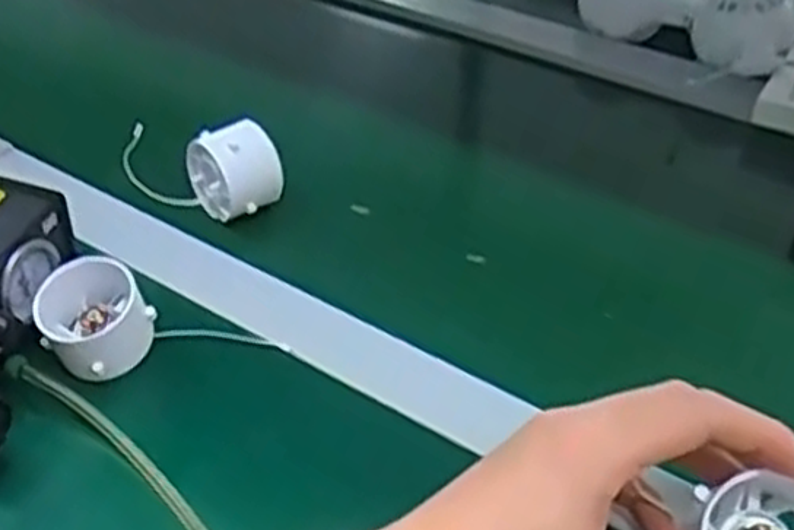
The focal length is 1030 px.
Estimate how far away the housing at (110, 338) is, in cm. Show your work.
Edge pixels: (96, 254), (95, 382)
True size: about 6.4 cm
Apparent size = sqrt((96 - 95)^2 + (382 - 254)^2) = 128 px
Distance from the camera = focal length * true size / apparent size = 1030 * 6.4 / 128 = 51.5 cm
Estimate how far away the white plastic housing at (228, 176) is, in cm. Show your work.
Edge pixels: (224, 125), (253, 214)
True size: about 5.5 cm
Apparent size = sqrt((253 - 224)^2 + (214 - 125)^2) = 94 px
Distance from the camera = focal length * true size / apparent size = 1030 * 5.5 / 94 = 60.3 cm
